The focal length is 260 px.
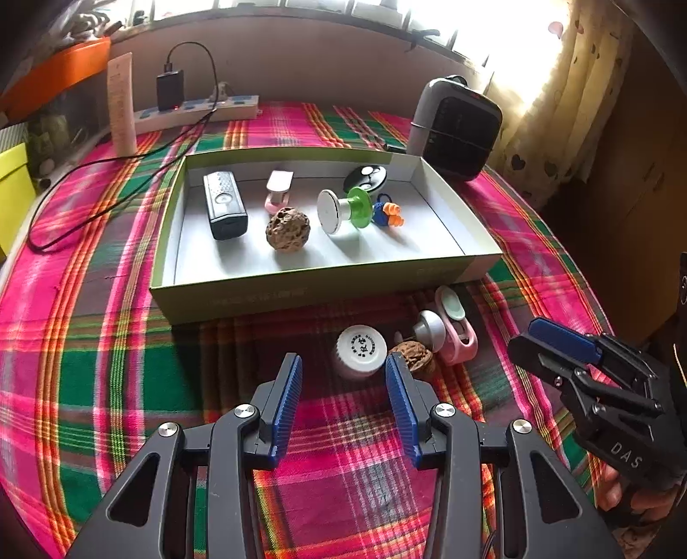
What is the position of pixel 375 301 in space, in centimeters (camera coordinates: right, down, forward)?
(2.1, 0.6, 17.2)

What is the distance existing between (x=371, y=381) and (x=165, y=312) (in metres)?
0.12

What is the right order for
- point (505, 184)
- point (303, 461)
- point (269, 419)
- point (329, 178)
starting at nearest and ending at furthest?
1. point (269, 419)
2. point (303, 461)
3. point (329, 178)
4. point (505, 184)

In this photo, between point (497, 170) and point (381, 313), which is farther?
point (497, 170)

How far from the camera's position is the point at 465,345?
0.470 ft

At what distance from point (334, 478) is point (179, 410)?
85 millimetres

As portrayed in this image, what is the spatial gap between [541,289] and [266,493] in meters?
0.30

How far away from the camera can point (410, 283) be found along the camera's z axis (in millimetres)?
173

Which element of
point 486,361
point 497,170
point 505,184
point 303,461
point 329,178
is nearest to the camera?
point 303,461

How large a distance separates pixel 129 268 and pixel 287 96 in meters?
0.50

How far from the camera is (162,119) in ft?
0.89

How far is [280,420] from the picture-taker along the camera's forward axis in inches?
2.98

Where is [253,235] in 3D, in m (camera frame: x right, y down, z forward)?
(-0.065, -0.041, 0.181)

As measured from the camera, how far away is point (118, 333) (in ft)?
0.39

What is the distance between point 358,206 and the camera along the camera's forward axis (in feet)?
0.62

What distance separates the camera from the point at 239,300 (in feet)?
0.43

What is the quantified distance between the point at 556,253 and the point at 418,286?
297 millimetres

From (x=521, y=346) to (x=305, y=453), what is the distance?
0.13m

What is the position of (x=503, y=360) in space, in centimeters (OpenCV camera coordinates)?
(12.0, 5.1, 16.7)

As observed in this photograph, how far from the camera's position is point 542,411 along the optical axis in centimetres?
14.6

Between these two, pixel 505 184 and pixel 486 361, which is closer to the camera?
pixel 486 361

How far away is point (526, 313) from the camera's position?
203 millimetres

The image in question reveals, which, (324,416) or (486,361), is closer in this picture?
(324,416)
